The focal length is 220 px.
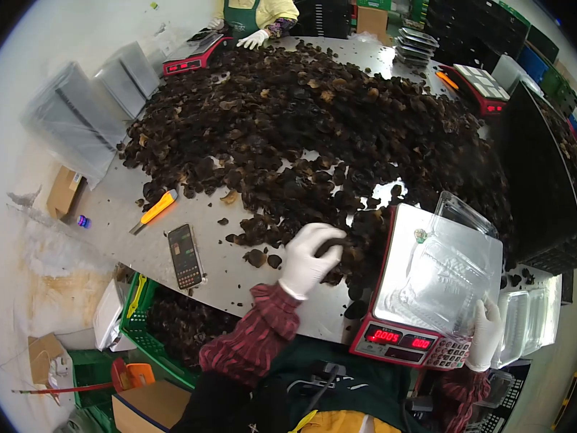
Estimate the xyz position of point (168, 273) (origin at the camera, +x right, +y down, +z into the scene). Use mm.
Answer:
(-315, 147, 507)

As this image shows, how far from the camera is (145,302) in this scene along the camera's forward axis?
0.819 metres

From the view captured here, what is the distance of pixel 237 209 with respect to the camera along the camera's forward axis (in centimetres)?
55.2

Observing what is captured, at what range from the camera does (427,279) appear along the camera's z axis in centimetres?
33.2

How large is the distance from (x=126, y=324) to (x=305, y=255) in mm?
937

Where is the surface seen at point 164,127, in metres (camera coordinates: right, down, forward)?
(-0.431, -0.317, 0.642)

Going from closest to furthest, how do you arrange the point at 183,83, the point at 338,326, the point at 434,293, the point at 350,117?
the point at 434,293, the point at 338,326, the point at 350,117, the point at 183,83

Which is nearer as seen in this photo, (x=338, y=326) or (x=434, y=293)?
(x=434, y=293)

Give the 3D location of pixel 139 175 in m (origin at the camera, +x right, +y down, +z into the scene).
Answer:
(-0.543, -0.156, 0.667)

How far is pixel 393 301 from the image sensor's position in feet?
1.076

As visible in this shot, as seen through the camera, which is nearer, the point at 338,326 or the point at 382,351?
the point at 382,351

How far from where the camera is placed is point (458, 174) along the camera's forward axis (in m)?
0.459

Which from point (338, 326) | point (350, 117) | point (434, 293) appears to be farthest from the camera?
point (350, 117)

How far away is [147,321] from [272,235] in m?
0.852

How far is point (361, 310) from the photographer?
40.8 cm

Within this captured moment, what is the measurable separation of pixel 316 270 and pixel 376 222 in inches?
9.03

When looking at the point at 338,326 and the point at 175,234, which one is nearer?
the point at 338,326

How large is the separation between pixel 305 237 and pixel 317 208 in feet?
0.576

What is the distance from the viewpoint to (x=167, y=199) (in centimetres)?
58.4

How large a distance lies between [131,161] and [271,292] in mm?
759

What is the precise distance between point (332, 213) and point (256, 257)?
0.198 metres

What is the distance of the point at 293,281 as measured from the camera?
1.062 ft

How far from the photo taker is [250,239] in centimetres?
50.2
